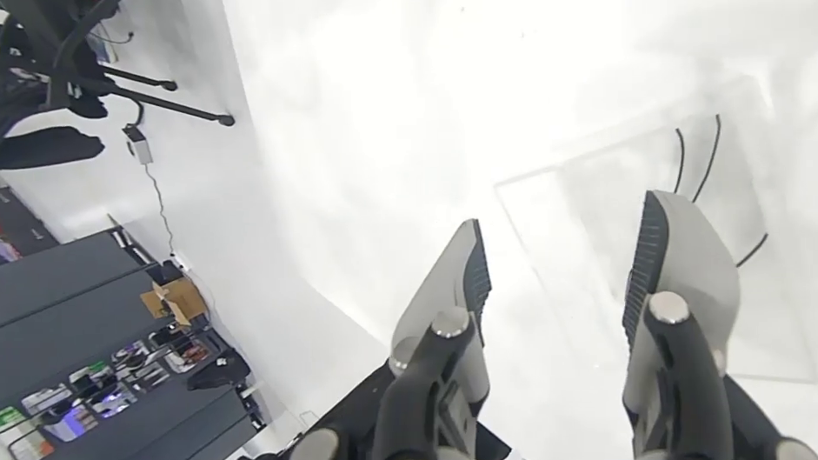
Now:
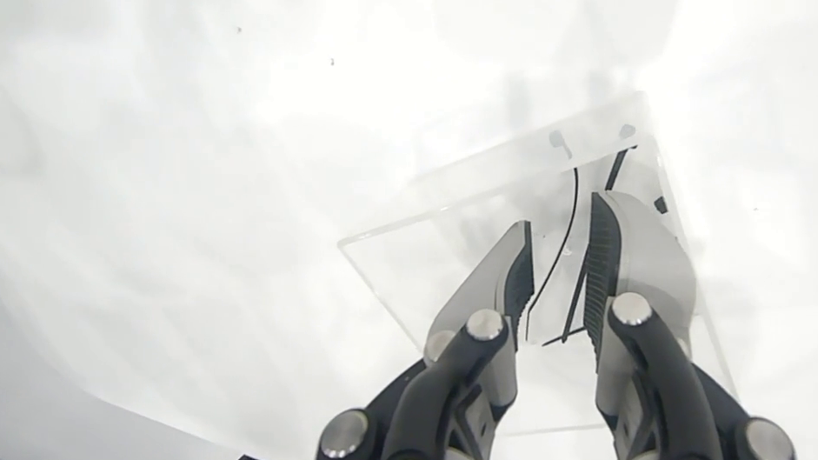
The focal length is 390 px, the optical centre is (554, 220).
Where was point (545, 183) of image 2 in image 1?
[657, 151]
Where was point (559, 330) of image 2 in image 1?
hidden
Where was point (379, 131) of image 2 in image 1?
[532, 98]
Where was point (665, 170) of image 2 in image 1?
[769, 149]
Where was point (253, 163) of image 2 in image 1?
[442, 117]
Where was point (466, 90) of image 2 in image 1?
[603, 68]
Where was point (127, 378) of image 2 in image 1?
[332, 270]
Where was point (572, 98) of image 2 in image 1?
[690, 80]
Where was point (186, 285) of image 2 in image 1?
[382, 206]
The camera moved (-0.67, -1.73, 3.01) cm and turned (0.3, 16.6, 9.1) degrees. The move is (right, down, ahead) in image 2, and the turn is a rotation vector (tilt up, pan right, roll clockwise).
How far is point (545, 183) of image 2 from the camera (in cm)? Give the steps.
Same point in image 1: (657, 151)
Lens distortion: small
Corrected for the turn = (657, 151) rotated by (-0.3, -16.6, -9.1) degrees = (531, 149)
Shift in y = 149 - 183 = -34 px
Pixels from centre = 149 - 220 = -71 px
Depth = (focal length * move down - pixels from centre * move ahead) / shift = (390 * (-1.73) - (-71) * 3.01) / (-34) = (-674.7 - (-213.71)) / (-34) = -460.99 / (-34) = 13.6 cm
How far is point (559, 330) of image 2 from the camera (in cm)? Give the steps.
Same point in image 1: hidden, so can't triangulate
Depth: about 16.9 cm
